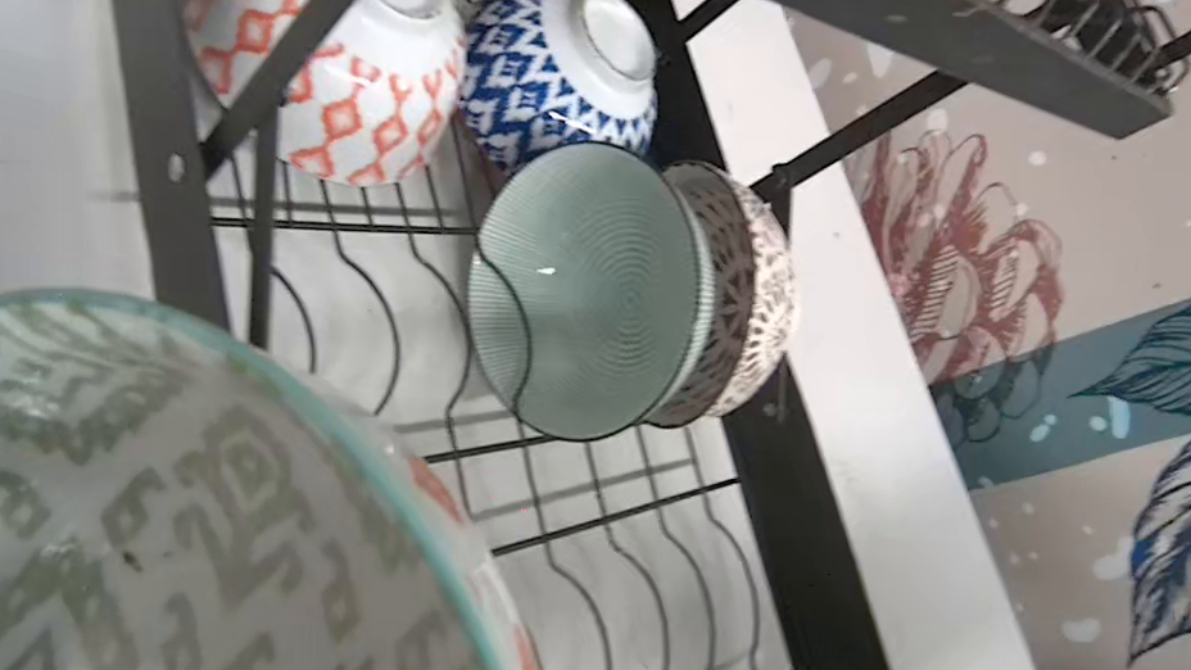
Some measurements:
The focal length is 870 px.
Judging by the image, how wide do you think the teal bowl near <592, 284> is?
0.114 m
Give the depth of the teal bowl near <592, 284> relative to the camera.
0.373 m
